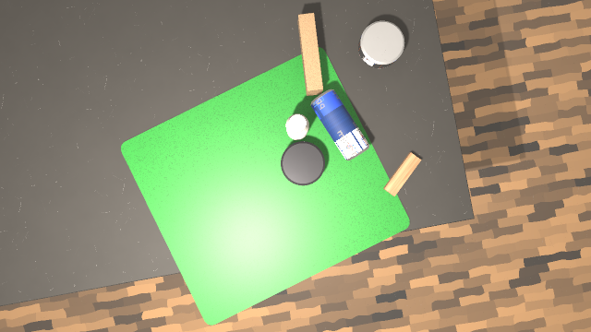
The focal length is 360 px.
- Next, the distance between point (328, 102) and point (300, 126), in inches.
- 3.3 inches
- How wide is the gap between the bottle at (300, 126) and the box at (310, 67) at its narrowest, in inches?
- 1.9 inches
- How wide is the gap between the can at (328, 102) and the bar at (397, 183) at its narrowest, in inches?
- 3.0 inches
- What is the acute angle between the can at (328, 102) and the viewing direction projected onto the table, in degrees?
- 34 deg
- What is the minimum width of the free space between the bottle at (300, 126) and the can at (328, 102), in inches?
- 1.0 inches
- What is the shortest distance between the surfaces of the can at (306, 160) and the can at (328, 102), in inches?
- 1.2 inches
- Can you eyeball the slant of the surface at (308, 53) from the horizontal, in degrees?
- 1 deg
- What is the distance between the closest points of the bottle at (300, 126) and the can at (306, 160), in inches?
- 0.2 inches
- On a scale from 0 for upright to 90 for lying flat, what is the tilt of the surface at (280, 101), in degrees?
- 90 deg
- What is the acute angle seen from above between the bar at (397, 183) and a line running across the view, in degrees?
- 54 deg
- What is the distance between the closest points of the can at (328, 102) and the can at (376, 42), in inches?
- 3.5 inches
